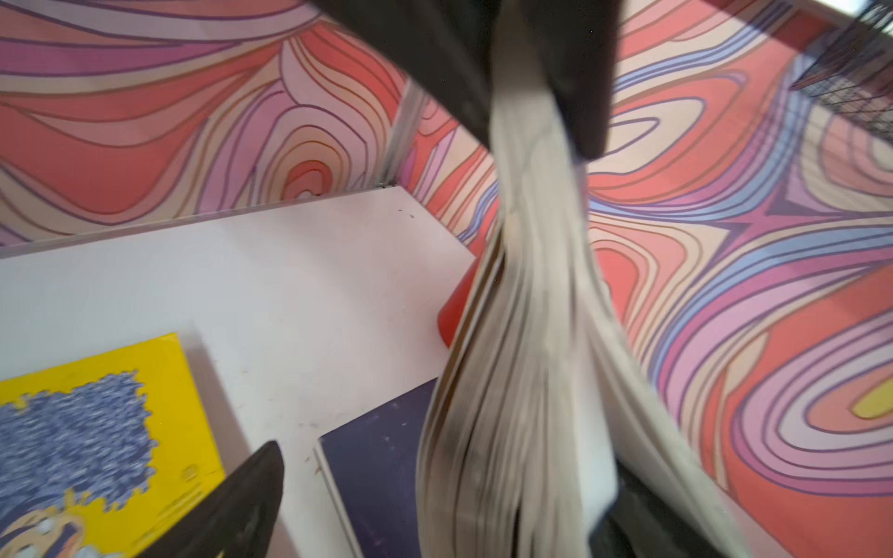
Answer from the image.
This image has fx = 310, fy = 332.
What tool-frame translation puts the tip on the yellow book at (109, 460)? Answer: left: 20.0 cm, down: 9.2 cm and forward: 6.1 cm
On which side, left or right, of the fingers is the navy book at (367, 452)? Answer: left
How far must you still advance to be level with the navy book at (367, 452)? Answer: approx. 12.4 cm
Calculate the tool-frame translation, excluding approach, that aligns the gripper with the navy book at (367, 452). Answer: left: 5.9 cm and down: 16.8 cm
